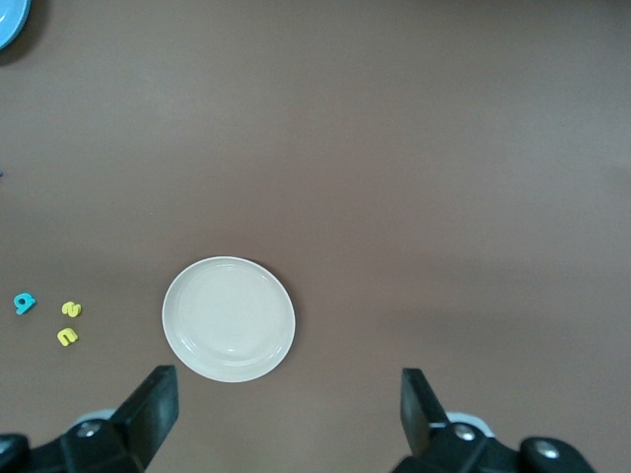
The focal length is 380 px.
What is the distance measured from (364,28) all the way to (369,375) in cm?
50.7

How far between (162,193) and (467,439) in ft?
1.777

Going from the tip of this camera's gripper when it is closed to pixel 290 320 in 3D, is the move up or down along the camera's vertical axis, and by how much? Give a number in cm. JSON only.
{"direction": "down", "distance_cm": 6.3}

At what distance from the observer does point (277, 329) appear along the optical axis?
0.581m

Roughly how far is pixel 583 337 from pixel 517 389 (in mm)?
128

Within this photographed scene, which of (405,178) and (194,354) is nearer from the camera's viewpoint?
(405,178)

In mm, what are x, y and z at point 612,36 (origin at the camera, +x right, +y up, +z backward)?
(389, 266, -500)

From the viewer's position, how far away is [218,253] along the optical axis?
0.570 meters

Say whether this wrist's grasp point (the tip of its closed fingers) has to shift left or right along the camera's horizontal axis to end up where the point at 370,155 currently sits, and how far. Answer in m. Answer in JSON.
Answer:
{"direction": "right", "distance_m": 0.084}

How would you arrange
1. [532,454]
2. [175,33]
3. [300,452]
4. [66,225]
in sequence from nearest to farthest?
[532,454] < [175,33] < [66,225] < [300,452]

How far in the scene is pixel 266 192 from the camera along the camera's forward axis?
551 mm

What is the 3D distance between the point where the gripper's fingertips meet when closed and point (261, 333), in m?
0.440

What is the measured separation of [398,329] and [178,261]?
0.350 m

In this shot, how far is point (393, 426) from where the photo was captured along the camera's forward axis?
0.615m

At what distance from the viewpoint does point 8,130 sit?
0.545m

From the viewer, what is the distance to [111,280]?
0.584 m

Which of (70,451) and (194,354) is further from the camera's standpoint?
(194,354)

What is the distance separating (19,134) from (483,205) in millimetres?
677

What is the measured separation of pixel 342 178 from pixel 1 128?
0.496 metres

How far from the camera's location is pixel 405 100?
52.2 cm

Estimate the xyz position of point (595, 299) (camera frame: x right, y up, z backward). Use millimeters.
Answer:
(417, -92, -567)

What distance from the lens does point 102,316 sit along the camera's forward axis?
1.956 feet

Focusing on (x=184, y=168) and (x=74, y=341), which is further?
(x=74, y=341)

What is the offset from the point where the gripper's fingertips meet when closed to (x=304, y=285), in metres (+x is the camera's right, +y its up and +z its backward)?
(-0.010, -0.011, -0.412)

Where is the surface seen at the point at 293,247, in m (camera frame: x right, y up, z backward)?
(-0.037, -0.014, -0.565)

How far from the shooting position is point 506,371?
59.0cm

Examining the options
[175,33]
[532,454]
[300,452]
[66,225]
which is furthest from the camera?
[300,452]
